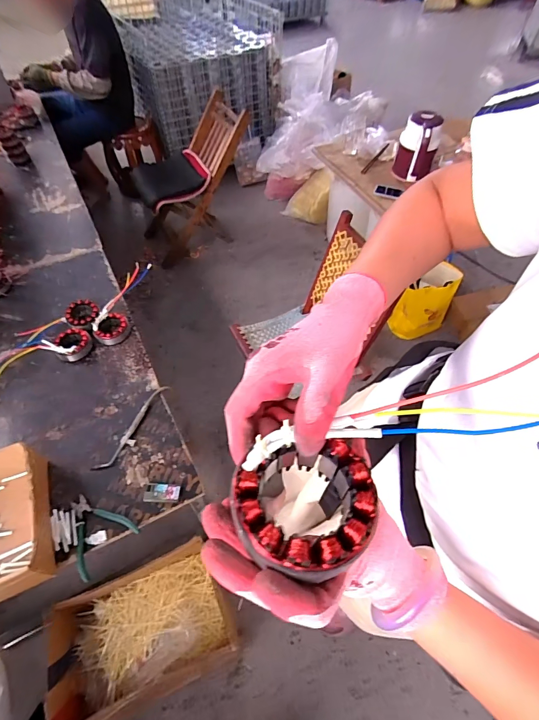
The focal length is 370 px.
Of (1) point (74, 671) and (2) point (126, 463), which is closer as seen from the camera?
(2) point (126, 463)

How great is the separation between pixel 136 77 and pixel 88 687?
2.607m

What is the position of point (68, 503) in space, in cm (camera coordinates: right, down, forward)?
(-39.0, 27.9, 71.2)

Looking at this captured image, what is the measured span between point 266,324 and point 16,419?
72.0 cm

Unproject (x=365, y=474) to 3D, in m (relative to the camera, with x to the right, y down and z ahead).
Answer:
(0.060, 0.071, 0.230)

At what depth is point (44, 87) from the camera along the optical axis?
6.055 ft

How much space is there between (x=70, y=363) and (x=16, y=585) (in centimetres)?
49.2

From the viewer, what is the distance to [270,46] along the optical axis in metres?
1.906

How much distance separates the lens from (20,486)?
2.386 ft

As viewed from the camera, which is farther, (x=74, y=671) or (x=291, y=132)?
(x=291, y=132)

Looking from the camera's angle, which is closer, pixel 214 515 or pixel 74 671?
pixel 214 515

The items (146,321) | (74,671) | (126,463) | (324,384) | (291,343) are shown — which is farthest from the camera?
(146,321)

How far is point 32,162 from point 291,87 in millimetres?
1487

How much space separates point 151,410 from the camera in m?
0.834

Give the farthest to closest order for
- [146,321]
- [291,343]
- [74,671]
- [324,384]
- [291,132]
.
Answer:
[291,132] > [146,321] > [74,671] > [291,343] > [324,384]

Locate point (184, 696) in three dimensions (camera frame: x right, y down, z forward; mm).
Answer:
(-225, 888, 968)

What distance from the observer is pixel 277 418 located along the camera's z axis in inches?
10.89

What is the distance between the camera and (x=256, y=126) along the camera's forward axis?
7.096 ft

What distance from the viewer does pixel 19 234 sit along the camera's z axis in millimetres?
1277

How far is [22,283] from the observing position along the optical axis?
1088mm

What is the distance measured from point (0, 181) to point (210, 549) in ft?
5.650

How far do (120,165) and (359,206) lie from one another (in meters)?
1.478

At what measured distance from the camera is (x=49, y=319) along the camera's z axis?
103.7cm
